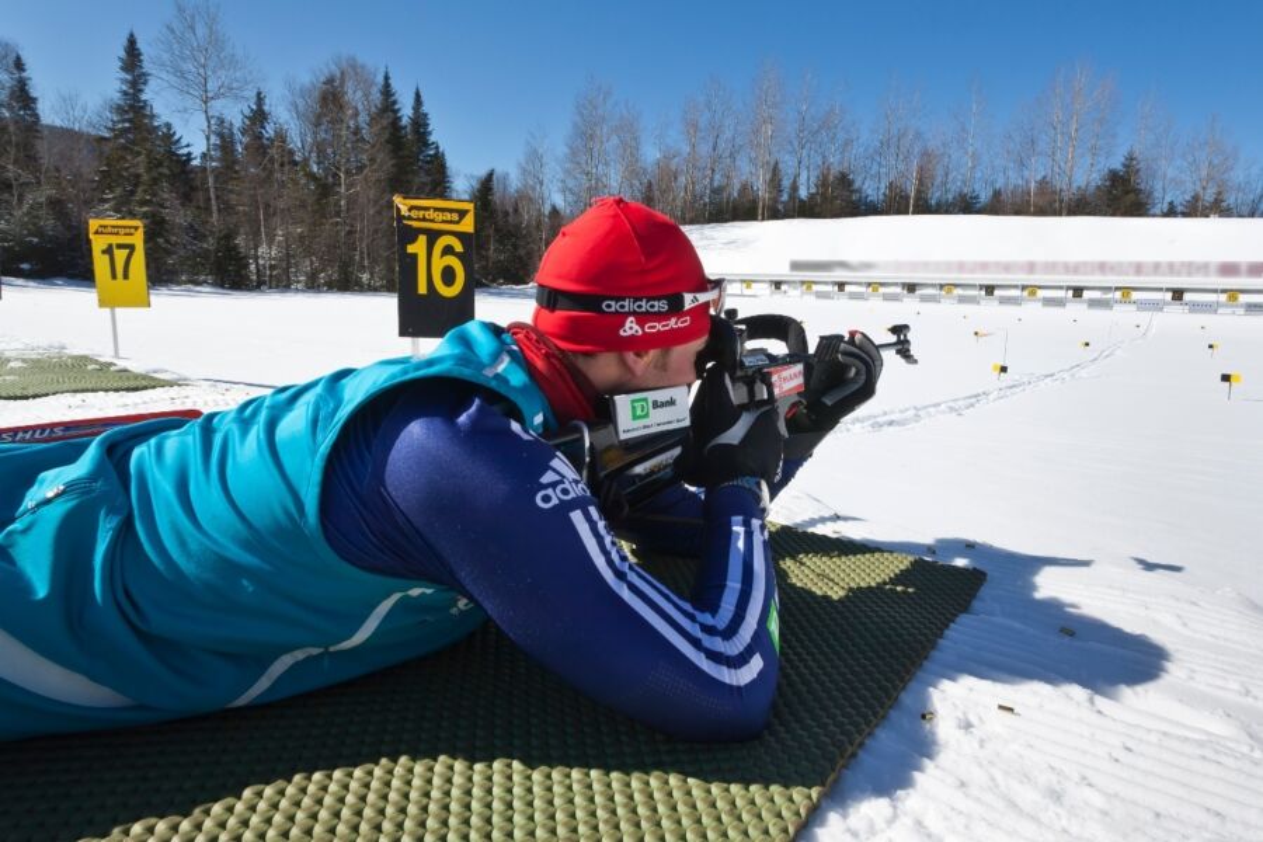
1. For this image, is the sunglasses seen at <635, 301> less than 220 centimetres away from the camera?
yep
2. What distance separates the red knit hat seen at <620, 282> from the camera? Measure in cm. No need to be exact. Write numbers in words.
ninety-nine centimetres
3. Camera-to-spot at pixel <306, 689> range? Measure in cm. No need to be exact. Write numbers in words.
ninety-four centimetres
4. Estimate the real-world distance between the red knit hat seen at <620, 282> and the sunglasses seen at <635, 301>. Measure in cm. No need to be exact. Write numbers in words.
three centimetres
5. Is the spot at pixel <104, 517> more remote from the camera than the spot at pixel <632, 230>?
nope
6. Does the gap between the lens and the spot at pixel <80, 594> exceed 100 centimetres?
nope
7. What's the length of the vector from the spot at pixel <80, 594> to the spot at pixel <632, 230>? Measure in cm. No need to be exact. Write numbers in words.
sixty-six centimetres
